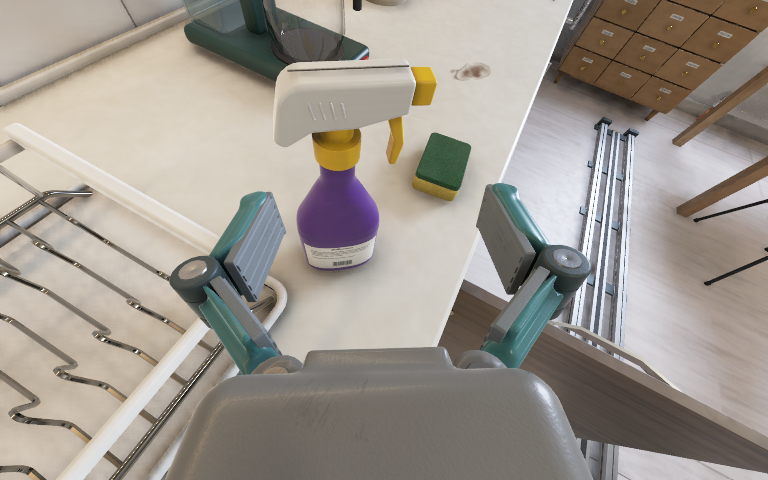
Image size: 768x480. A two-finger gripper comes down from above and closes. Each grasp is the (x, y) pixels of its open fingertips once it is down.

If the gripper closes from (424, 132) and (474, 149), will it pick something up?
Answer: No

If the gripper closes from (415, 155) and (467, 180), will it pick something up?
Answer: Yes

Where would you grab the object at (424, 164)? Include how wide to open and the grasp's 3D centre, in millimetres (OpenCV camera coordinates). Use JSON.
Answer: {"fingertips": [[413, 161], [467, 179]], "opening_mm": 86, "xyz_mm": [84, -104, 422]}

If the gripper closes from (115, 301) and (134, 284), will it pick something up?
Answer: Yes

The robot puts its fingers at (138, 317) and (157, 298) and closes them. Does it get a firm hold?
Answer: No

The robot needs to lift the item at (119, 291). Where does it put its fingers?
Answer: [[96, 293], [120, 272]]

